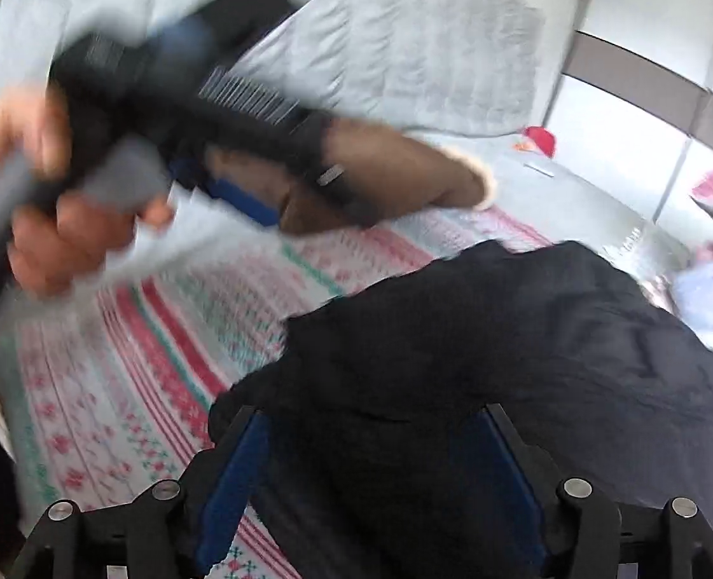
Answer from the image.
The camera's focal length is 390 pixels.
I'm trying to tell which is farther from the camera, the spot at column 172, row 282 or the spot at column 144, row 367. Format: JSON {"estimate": "spot at column 172, row 282"}
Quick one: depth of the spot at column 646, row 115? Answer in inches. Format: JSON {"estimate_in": 62}
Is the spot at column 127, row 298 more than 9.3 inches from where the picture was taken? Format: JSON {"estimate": true}
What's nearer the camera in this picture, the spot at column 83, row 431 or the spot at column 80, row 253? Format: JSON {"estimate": "spot at column 80, row 253"}
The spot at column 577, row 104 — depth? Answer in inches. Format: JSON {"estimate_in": 72}
